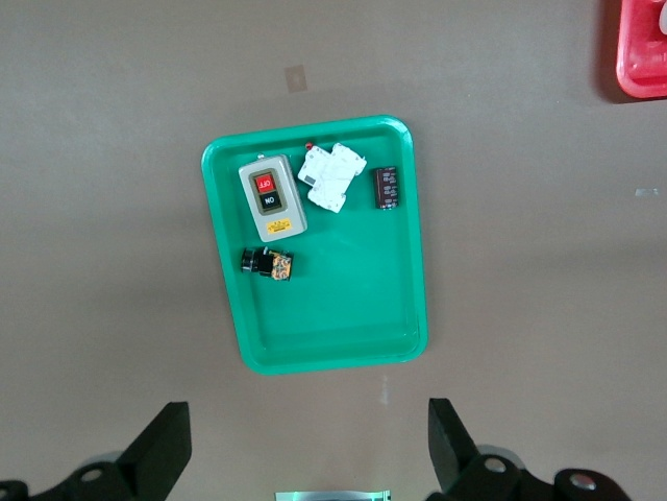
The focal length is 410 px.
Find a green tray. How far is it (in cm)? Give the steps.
Pixel: (350, 308)
Edges: (304, 125), (329, 368)
Size in the image = √((329 - 304)² + (368 - 125)²) = 244 px
Actual size ≈ 33.0 cm
Depth = focal length × actual size / size in the image = 410 × 33.0 / 244 = 55.5 cm
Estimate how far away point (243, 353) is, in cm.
57.2
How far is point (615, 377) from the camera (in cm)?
59.6
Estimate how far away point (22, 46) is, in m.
0.498
